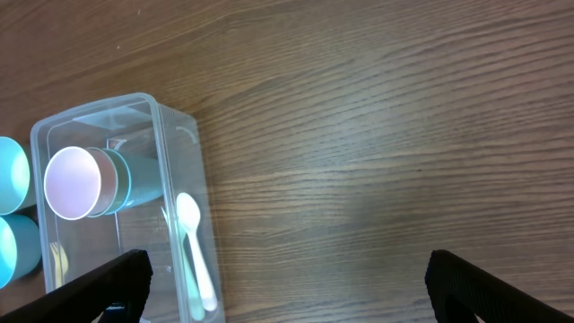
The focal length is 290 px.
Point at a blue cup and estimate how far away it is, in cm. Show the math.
Pixel: (21, 254)
Edge pixels: (20, 215), (20, 276)
Apparent span = 276 - 215 = 61 px
Physical span ~ 9.3 cm
Depth = focal length * physical span / apparent span = 290 * 9.3 / 61 = 44.2 cm
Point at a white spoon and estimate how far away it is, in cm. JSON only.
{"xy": [188, 209], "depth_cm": 40.0}
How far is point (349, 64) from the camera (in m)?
0.34
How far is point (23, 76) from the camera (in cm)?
49.9
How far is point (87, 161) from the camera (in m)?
0.29
